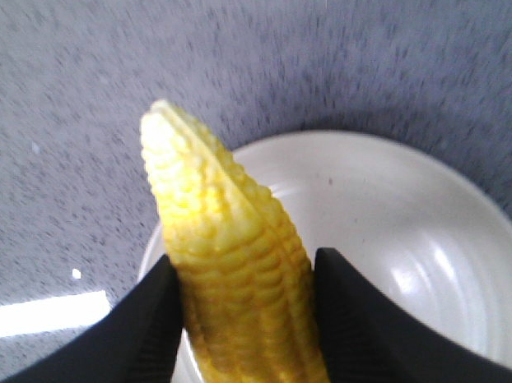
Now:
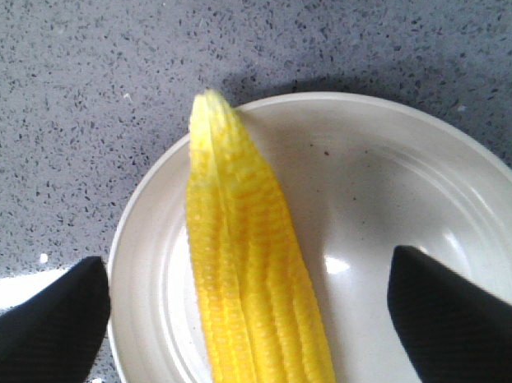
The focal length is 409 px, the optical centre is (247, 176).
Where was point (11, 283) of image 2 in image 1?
[45, 297]
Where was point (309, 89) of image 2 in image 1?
[315, 128]
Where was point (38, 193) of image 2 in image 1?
[75, 215]
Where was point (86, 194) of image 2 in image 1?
[119, 216]
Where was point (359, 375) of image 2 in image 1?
hidden
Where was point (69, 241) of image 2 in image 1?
[99, 258]
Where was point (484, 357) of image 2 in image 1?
on the gripper
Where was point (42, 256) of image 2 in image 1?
[75, 271]
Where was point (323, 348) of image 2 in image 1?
hidden
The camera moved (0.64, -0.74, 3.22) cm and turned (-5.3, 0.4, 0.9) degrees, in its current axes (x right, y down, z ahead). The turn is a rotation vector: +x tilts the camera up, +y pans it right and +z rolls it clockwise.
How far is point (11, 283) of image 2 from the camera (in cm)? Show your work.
Same point in image 1: (45, 297)
Lens distortion: small
Corrected for the turn = (45, 297) rotated by (5.3, -0.4, -0.9) degrees = (48, 260)
Parallax in x = 48 - 11 = 37 px
Pixels from centre = 48 - 247 = -199 px
Depth = (focal length * move right - pixels from centre * move ahead) / parallax = (409 * 0.64 - (-199) * 3.22) / 37 = (261.76 - (-640.78)) / 37 = 902.54 / 37 = 24.4 cm
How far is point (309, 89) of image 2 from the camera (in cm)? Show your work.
Same point in image 1: (315, 128)
Lens distortion: small
Corrected for the turn = (315, 128) rotated by (5.3, -0.4, -0.9) degrees = (312, 88)
Parallax in x = 312 - 309 = 3 px, too small to triangulate
Estimated depth ≈ 19.2 cm
